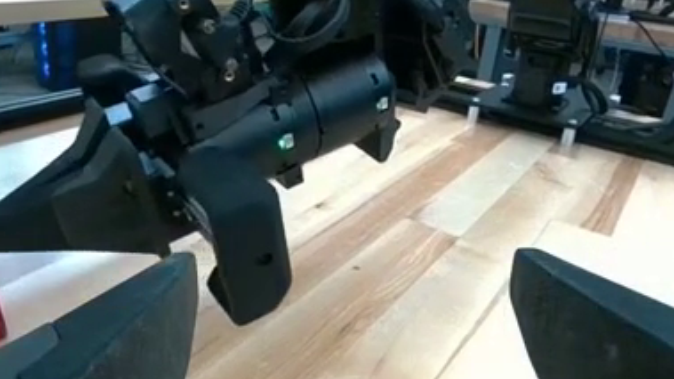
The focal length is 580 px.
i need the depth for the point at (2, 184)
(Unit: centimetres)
42.1 centimetres.

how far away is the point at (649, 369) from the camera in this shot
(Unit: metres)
0.073 metres.

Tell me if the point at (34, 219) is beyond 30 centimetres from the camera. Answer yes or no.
No.

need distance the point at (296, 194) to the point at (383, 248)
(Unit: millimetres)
96 millimetres.

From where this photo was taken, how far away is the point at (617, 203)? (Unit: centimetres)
50.3 centimetres.

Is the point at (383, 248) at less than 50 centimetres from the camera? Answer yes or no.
Yes.

